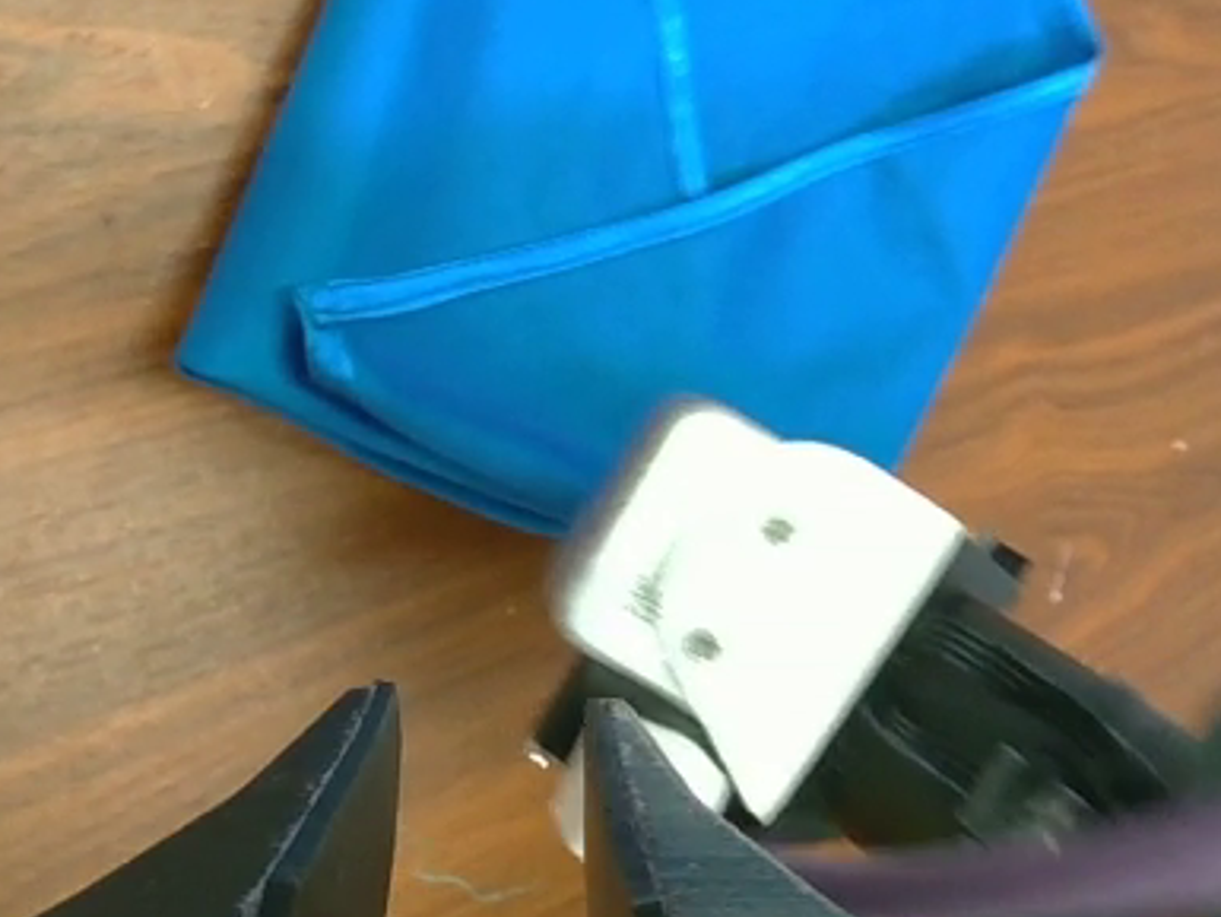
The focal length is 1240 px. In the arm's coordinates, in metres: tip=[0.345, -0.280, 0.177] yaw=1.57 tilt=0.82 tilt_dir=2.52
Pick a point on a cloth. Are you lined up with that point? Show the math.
Cloth: at (702, 55)
Where the gripper would land if lowered vertically: (142, 502)
Error right in the picture ≈ 0.153 m
Error up in the picture ≈ 0.108 m
Picture right, in the arm's axes = (cos(yaw), sin(yaw)) = (cos(1.57), sin(1.57)) = (0.001, 1.000)
Picture up, in the arm's axes = (-sin(yaw), cos(yaw)) = (-1.000, 0.001)
Move = error right * picture right + error up * picture up = 0.153 * (0.001, 1.000) + 0.108 * (-1.000, 0.001) = (-0.108, 0.153) m
Target = tip + move = (0.345, -0.280) + (-0.108, 0.153) = (0.237, -0.127) m
Distance to move = sqrt((-0.108)^2 + 0.153^2) = 0.187 m
Lined up (within 0.02 m)? 0.187 >= 0.02, so no
